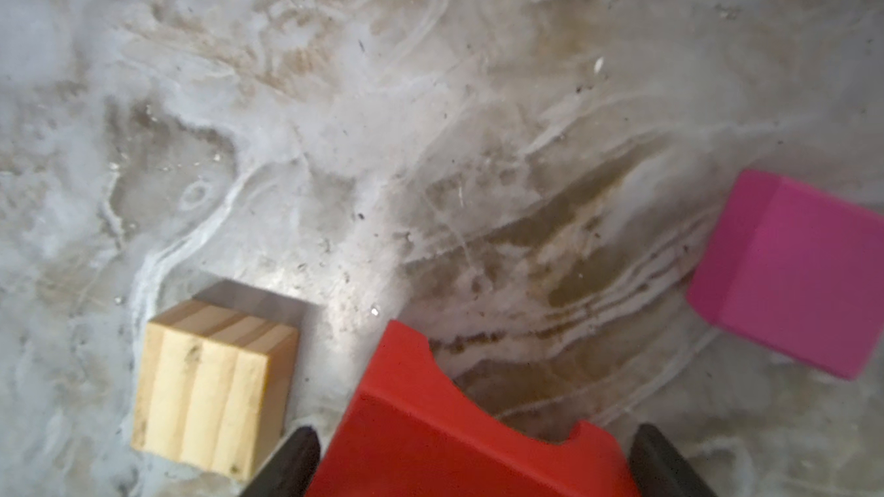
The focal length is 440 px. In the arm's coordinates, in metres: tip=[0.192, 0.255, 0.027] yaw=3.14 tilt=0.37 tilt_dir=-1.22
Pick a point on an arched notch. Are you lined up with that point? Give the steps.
Arched notch: pixel (470, 488)
Spot straight below the gripper: (471, 450)
Gap right in the picture ~ 0.003 m
Gap up in the picture ~ 0.010 m, after correcting for the viewing angle (in raw pixels, the point is below the landing spot)
Picture right, in the arm's axes = (cos(yaw), sin(yaw)) = (cos(3.14), sin(3.14)) = (-1.000, 0.002)
Picture up, in the arm's axes = (-sin(yaw), cos(yaw)) = (-0.002, -1.000)
Move = gap right * picture right + gap up * picture up = 0.003 * (-1.000, 0.002) + 0.010 * (-0.002, -1.000) = (-0.003, -0.010) m
Target = tip + move = (0.192, 0.255) + (-0.003, -0.010) = (0.189, 0.245) m
Length of the move = sqrt((-0.003)**2 + (-0.010)**2) = 0.010 m
Lined up (within 0.02 m)? 0.010 < 0.02, so yes
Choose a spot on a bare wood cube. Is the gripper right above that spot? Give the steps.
Bare wood cube: pixel (214, 386)
Spot straight below the gripper: (471, 450)
Gap right in the picture ~ -0.057 m
Gap up in the picture ~ 0.012 m
Picture right, in the arm's axes = (cos(yaw), sin(yaw)) = (cos(3.14), sin(3.14)) = (-1.000, 0.002)
Picture up, in the arm's axes = (-sin(yaw), cos(yaw)) = (-0.002, -1.000)
Move = gap right * picture right + gap up * picture up = -0.057 * (-1.000, 0.002) + 0.012 * (-0.002, -1.000) = (0.057, -0.012) m
Target = tip + move = (0.192, 0.255) + (0.057, -0.012) = (0.249, 0.243) m
Length of the move = sqrt(0.057**2 + (-0.012)**2) = 0.058 m
Lined up (within 0.02 m)? 0.058 >= 0.02, so no
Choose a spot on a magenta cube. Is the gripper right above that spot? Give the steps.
Magenta cube: pixel (810, 271)
Spot straight below the gripper: (471, 450)
Gap right in the picture ~ 0.065 m
Gap up in the picture ~ 0.039 m
Picture right, in the arm's axes = (cos(yaw), sin(yaw)) = (cos(3.14), sin(3.14)) = (-1.000, 0.002)
Picture up, in the arm's axes = (-sin(yaw), cos(yaw)) = (-0.002, -1.000)
Move = gap right * picture right + gap up * picture up = 0.065 * (-1.000, 0.002) + 0.039 * (-0.002, -1.000) = (-0.065, -0.039) m
Target = tip + move = (0.192, 0.255) + (-0.065, -0.039) = (0.127, 0.216) m
Length of the move = sqrt((-0.065)**2 + (-0.039)**2) = 0.076 m
Lined up (within 0.02 m)? 0.076 >= 0.02, so no
